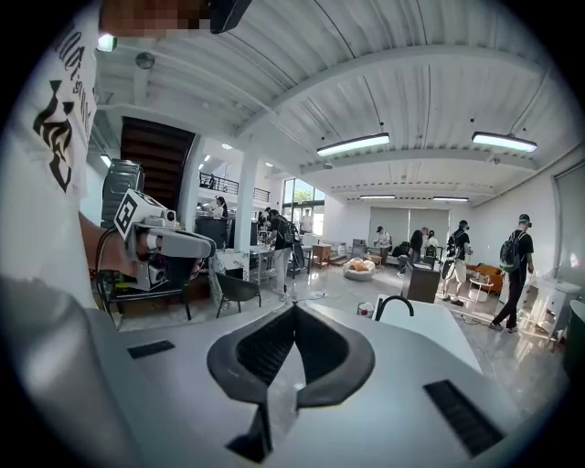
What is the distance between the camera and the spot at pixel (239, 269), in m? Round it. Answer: about 1.97 metres
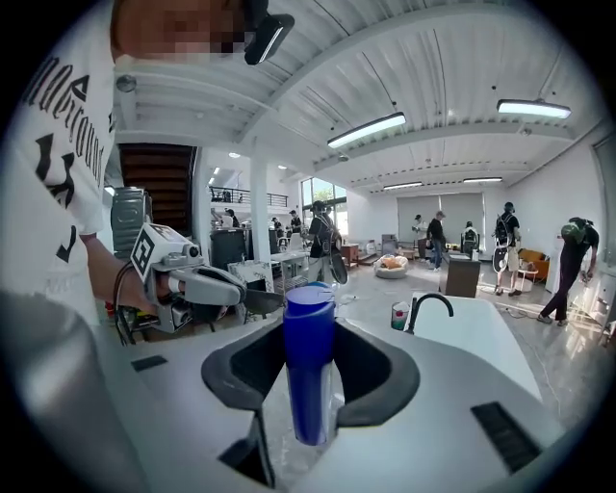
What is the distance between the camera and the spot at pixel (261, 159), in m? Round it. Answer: about 2.40 metres
